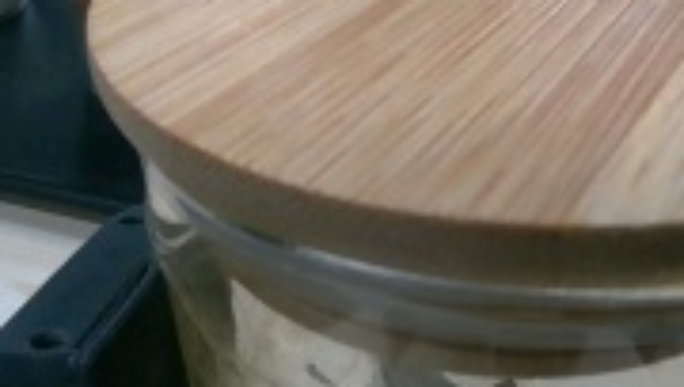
How far off is the surface at (81, 373) from whoever took this picture? Reply in plain English.
Answer: The surface at (81, 373) is at a depth of 6.9 cm.
how far is the surface at (77, 66) from the surface at (226, 13) in real life
Reply in plain English.
Answer: The segment joining the surface at (226, 13) and the surface at (77, 66) has a length of 33.2 cm.
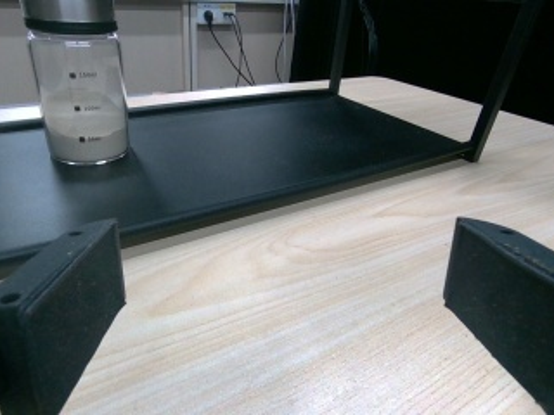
How far off is the surface at (277, 211) from whoever took this picture? Reply in plain English.
Answer: The surface at (277, 211) is at a depth of 24.9 cm.
how far is the surface at (262, 355) from the surface at (449, 85) in real life
Reply in plain English.
Answer: The segment joining the surface at (449, 85) and the surface at (262, 355) has a length of 119.4 cm.
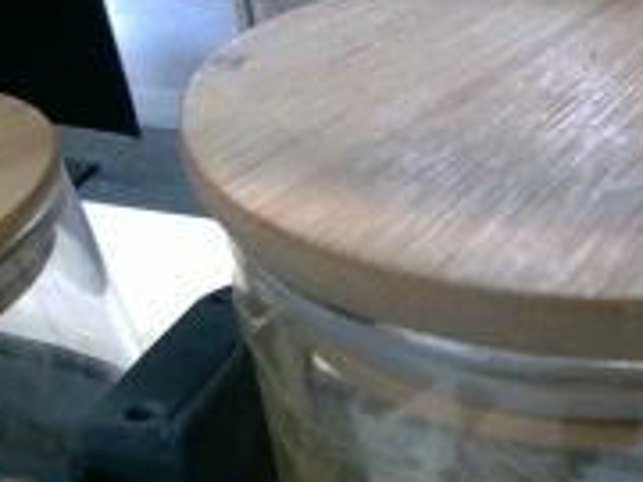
How far off is the surface at (173, 290) from whoever took this picture? Reply in plain English.
Answer: The surface at (173, 290) is at a depth of 37.3 cm.
how far is the surface at (619, 119) from the surface at (126, 455) in real life
Reply in plain English.
Answer: The segment joining the surface at (126, 455) and the surface at (619, 119) has a length of 5.2 cm.
